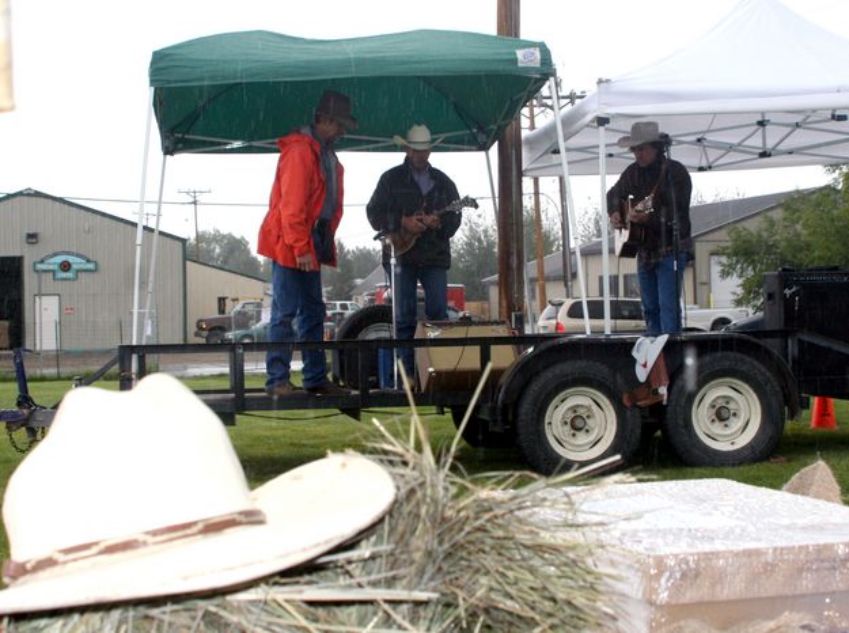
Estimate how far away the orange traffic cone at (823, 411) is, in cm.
1064.1
